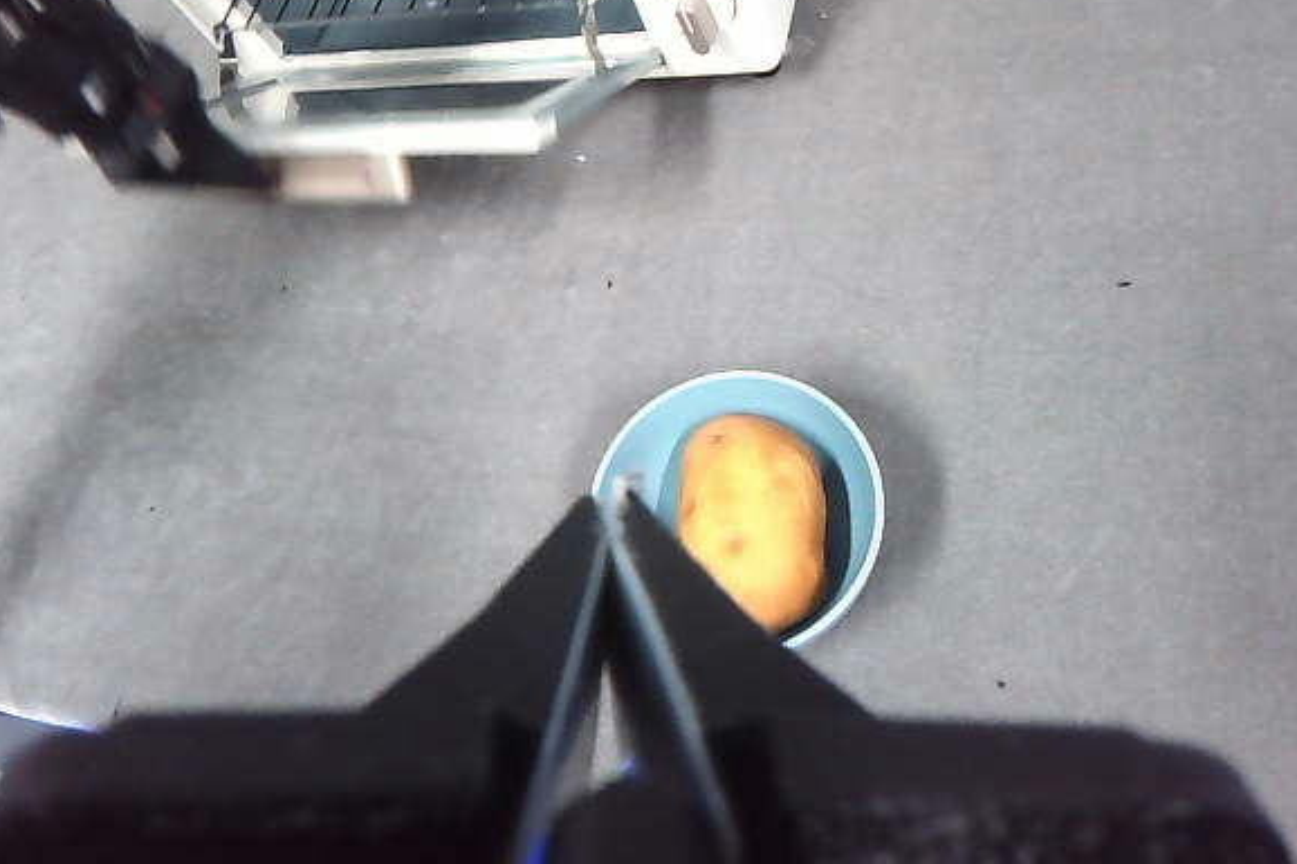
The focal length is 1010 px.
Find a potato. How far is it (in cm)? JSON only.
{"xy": [750, 492], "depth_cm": 40.2}
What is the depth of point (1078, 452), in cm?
42.8
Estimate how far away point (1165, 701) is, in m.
0.376
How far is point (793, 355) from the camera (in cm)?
49.3
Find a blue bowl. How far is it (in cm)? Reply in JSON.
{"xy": [647, 449], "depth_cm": 45.5}
